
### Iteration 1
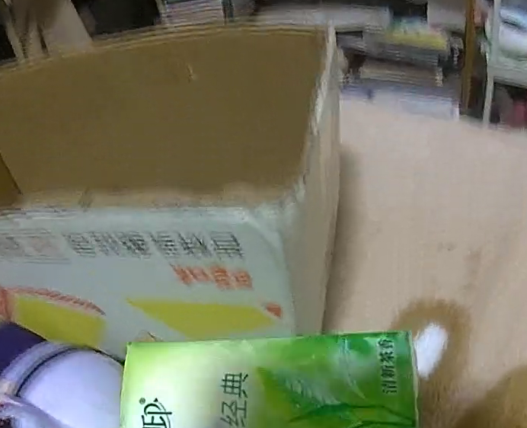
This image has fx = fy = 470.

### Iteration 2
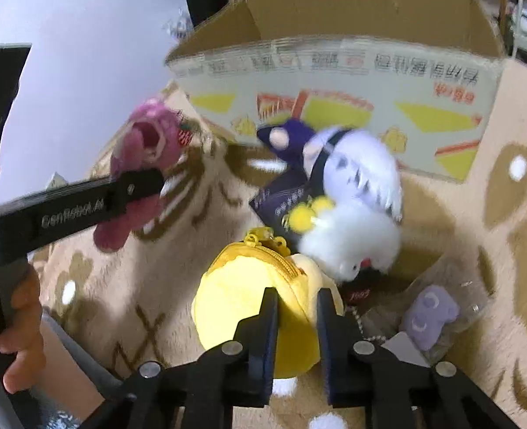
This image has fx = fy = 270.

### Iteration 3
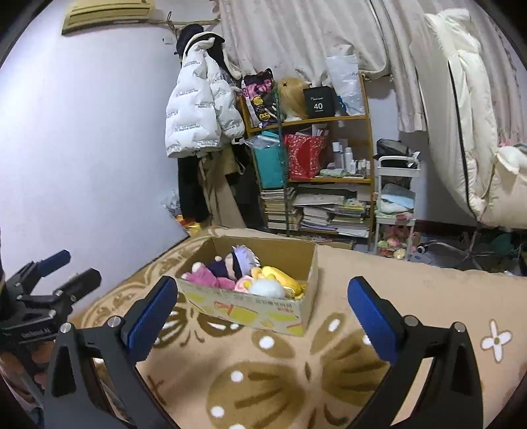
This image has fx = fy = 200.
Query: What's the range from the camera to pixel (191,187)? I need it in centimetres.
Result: That's 120.3cm.
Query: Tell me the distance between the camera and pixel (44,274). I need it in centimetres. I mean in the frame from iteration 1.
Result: Roughly 16.3cm.
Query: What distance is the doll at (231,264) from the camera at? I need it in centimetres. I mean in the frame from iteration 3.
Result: 40.8cm from the camera.
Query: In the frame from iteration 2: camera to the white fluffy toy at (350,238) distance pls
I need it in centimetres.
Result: 13.8cm.
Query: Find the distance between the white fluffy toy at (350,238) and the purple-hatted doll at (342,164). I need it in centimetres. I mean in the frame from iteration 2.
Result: My estimate is 4.0cm.
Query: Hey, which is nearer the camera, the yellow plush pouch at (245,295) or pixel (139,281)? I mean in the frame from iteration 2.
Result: Looks like the yellow plush pouch at (245,295).
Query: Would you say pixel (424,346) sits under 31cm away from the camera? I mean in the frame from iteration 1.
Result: Yes.
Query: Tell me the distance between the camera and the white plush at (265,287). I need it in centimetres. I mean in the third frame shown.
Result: 30.0cm, roughly.
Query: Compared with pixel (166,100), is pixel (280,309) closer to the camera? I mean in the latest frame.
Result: Yes.
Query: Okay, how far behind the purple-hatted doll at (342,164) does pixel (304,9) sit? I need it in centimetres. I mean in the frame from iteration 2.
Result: My estimate is 8.4cm.
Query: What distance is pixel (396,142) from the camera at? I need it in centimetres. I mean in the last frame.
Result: Its depth is about 77.3cm.
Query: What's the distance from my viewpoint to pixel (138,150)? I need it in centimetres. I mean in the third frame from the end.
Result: Estimated at 29.8cm.
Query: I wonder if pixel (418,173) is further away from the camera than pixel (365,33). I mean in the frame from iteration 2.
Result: No.
